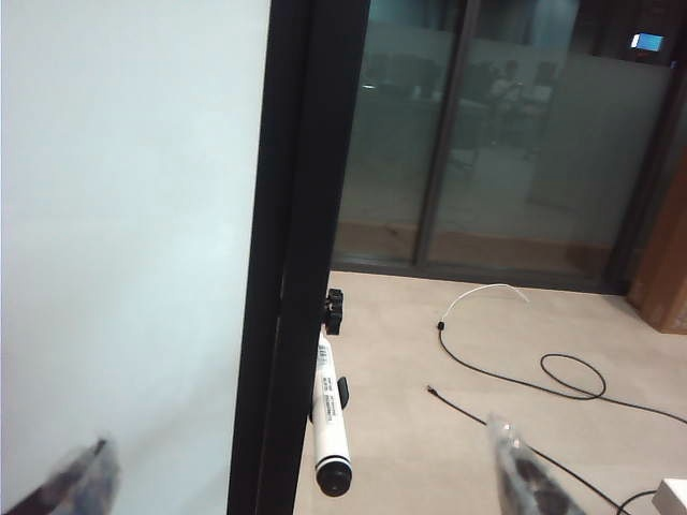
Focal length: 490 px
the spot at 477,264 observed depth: 8.2 ft.
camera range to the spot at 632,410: 5.7 ft.
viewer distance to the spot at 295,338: 0.7 ft.
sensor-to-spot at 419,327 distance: 6.7 ft.
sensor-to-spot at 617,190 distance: 8.0 ft.
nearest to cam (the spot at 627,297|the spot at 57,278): The spot at 57,278.
